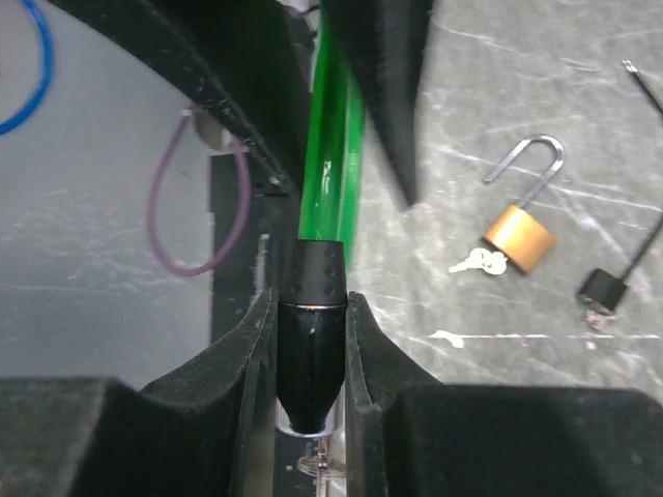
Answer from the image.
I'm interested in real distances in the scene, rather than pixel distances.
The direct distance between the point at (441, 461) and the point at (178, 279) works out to 19.4 inches.
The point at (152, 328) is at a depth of 19.2 inches.
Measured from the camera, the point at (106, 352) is 19.4 inches away.
